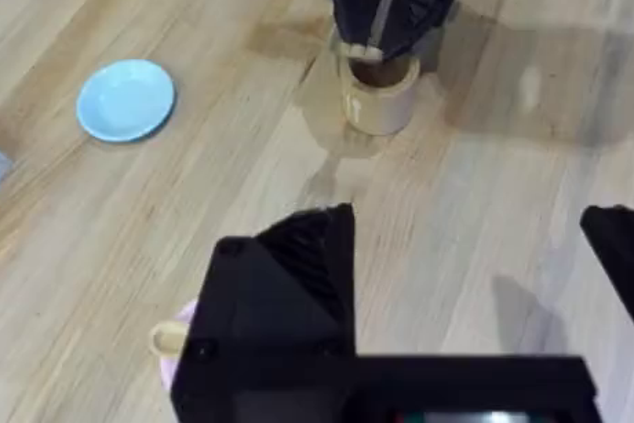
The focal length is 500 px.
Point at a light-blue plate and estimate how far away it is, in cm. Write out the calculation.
Location: (128, 94)
Edge pixels: (77, 100), (174, 100)
Size in pixels = 174 − 77 = 97 px
Physical size ≈ 8.0 cm
Distance from the camera = focal length × physical size / size in pixels = 500 × 8.0 / 97 = 41.2 cm
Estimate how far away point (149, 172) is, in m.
0.398
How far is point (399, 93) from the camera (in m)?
0.359
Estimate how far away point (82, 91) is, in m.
0.417
